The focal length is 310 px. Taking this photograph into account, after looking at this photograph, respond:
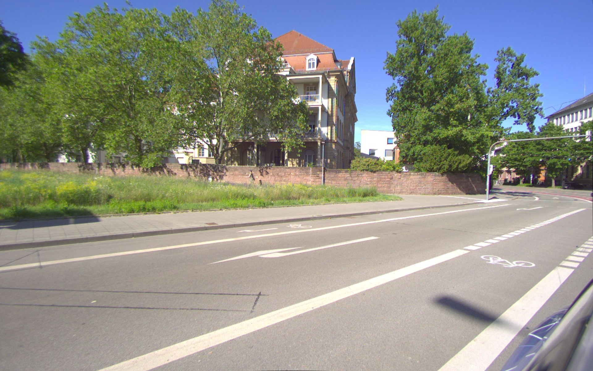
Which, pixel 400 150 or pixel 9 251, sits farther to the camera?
pixel 400 150

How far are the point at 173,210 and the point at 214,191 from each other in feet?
11.2

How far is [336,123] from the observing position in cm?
4236

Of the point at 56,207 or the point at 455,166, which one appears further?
the point at 455,166

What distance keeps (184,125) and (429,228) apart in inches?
1077

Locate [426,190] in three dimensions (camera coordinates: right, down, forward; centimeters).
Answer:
(1382, 84, 3150)

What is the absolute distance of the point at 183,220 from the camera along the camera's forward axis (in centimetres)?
985

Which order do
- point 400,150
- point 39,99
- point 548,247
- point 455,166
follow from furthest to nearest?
point 400,150
point 39,99
point 455,166
point 548,247

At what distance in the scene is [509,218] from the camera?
13.4 metres

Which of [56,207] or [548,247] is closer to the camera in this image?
[548,247]

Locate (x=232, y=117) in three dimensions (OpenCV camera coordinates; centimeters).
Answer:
(-545, -558, 2781)

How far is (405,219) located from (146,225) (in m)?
9.45

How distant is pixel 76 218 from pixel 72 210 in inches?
19.5

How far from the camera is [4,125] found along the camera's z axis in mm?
38571

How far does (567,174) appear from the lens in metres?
74.7

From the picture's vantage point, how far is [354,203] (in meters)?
17.5

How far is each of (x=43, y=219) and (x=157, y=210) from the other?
3.28 metres

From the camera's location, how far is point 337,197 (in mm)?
18421

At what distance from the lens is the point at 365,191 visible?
857 inches

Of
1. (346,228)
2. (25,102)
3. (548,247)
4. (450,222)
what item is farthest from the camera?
(25,102)

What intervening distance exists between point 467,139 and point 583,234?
25273 millimetres

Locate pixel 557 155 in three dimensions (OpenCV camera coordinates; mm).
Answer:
(63537, -6032, 73372)

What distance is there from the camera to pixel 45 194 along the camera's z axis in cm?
1045
